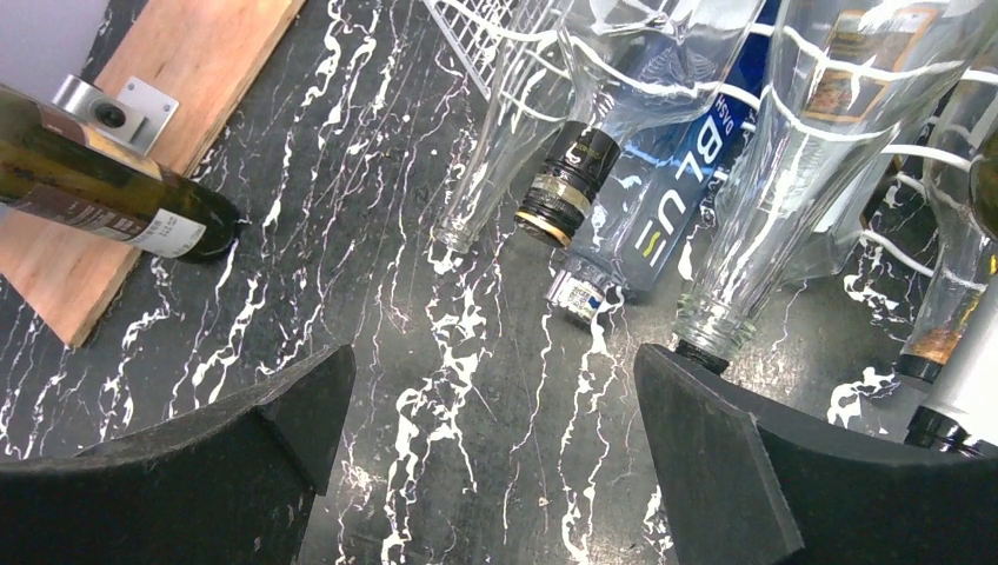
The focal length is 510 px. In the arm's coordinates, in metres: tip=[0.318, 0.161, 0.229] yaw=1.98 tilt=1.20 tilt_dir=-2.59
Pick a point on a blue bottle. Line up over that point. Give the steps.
Blue bottle: at (659, 223)
Spot straight below the gripper: (601, 403)
Gap right in the picture ≈ 0.050 m
Gap up in the picture ≈ 0.099 m
Picture right, in the arm's axes = (cos(yaw), sin(yaw)) = (cos(1.98), sin(1.98)) = (-0.398, 0.917)
Picture up, in the arm's axes = (-sin(yaw), cos(yaw)) = (-0.917, -0.398)
Move = gap right · picture right + gap up · picture up = 0.050 · (-0.398, 0.917) + 0.099 · (-0.917, -0.398) = (-0.111, 0.006) m
Target = tip + move = (0.318, 0.161) + (-0.111, 0.006) = (0.207, 0.167) m
Length of the move = √((-0.111)² + 0.006²) = 0.111 m
Lined up already (within 0.02 m)? 0.111 ≥ 0.02, so no
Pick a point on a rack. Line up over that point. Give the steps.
Rack: at (483, 47)
Spot straight below the gripper: (601, 403)
Gap right in the picture ≈ -0.080 m
Gap up in the picture ≈ 0.307 m
Picture right, in the arm's axes = (cos(yaw), sin(yaw)) = (cos(1.98), sin(1.98)) = (-0.398, 0.917)
Picture up, in the arm's axes = (-sin(yaw), cos(yaw)) = (-0.917, -0.398)
Move = gap right · picture right + gap up · picture up = -0.080 · (-0.398, 0.917) + 0.307 · (-0.917, -0.398) = (-0.250, -0.196) m
Target = tip + move = (0.318, 0.161) + (-0.250, -0.196) = (0.068, -0.035) m
Length of the move = √((-0.250)² + (-0.196)²) = 0.318 m
Lined up already (within 0.02 m)? 0.318 ≥ 0.02, so no
